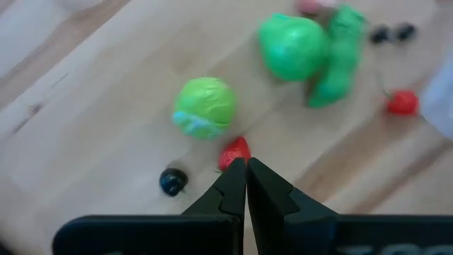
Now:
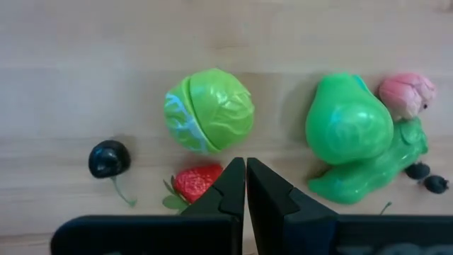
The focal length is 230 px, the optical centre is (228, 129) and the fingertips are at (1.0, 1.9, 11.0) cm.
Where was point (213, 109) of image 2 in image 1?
[201, 102]
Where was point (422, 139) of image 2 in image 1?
[357, 16]
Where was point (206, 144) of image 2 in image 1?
[214, 125]
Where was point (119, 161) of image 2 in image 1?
[179, 178]
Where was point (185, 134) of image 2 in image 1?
[198, 130]
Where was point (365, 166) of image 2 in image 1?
[333, 61]
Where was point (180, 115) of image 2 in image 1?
[187, 120]
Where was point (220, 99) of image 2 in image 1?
[200, 94]
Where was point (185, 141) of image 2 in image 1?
[201, 134]
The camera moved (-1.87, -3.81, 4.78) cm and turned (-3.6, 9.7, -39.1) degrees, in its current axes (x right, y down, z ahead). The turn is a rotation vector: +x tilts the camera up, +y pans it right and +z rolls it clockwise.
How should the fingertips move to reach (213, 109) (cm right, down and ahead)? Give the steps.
Same point in image 1: (201, 102)
Lens distortion: small
Corrected for the turn = (201, 102) rotated by (3.6, -9.7, 39.1) degrees = (192, 63)
Parallax in y = 63 − 109 = -46 px
Pixels from centre = 63 − 129 = -66 px
Depth = (focal length × move down − pixels from centre × move ahead) ÷ parallax = (230 × (-3.81) − (-66) × 4.78) ÷ (-46) = (-876.3 − (-315.48)) ÷ (-46) = -560.82 ÷ (-46) = 12.2 cm
Right of the camera = (x − centre x) × depth ÷ focal length = (213 − 228) × 12.2 ÷ 230 = -0.8 cm
Down from the camera = (y − centre y) × depth ÷ focal length = (109 − 129) × 12.2 ÷ 230 = -1.1 cm
From the fingertips = (right, down, depth) − fingertips = (-0.8, -1.1, 12.2) − (1.0, 1.9, 11.0) = (-1.8, -3.0, 1.2) cm
Between the fingers? no
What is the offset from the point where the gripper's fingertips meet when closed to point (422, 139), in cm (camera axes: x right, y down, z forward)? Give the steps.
Same point in image 1: (357, 16)
Lens distortion: small
Corrected for the turn = (357, 16) rotated by (3.6, -9.7, 39.1) degrees = (356, 98)
Parallax in x = 356 − 422 = -66 px
Pixels from centre = 356 − 228 = 128 px
Depth = (focal length × move right − pixels from centre × move ahead) ÷ parallax = (230 × (-1.87) − 128 × 4.78) ÷ (-66) = (-430.1 − 611.84) ÷ (-66) = -1041.94 ÷ (-66) = 15.8 cm
Right of the camera ≈ 13.5 cm
Down from the camera ≈ 0.7 cm
From the fingertips = (right, down, depth) − fingertips = (13.5, 0.7, 15.8) − (1.0, 1.9, 11.0) = (12.5, -1.2, 4.8) cm
Between the fingers? no
